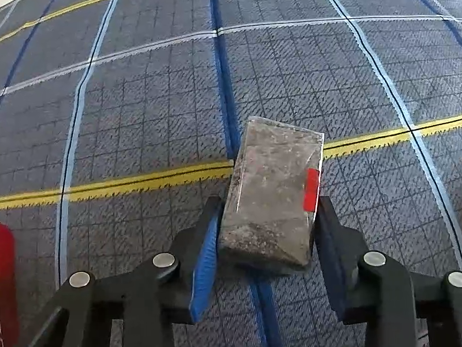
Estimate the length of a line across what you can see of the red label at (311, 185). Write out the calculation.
Real size: about 1.7 cm
Opposite edges: (308, 211), (314, 168)
Apparent size = sqrt((314 - 308)^2 + (211 - 168)^2) = 43 px
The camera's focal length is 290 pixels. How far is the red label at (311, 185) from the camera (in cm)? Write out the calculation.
Depth = focal length * real size / apparent size = 290 * 1.7 / 43 = 11.5 cm
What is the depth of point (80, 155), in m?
0.145
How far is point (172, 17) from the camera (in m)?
0.217
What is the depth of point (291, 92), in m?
0.171
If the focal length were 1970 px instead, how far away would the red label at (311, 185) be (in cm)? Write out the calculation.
Depth = focal length * real size / apparent size = 1970 * 1.7 / 43 = 77.9 cm
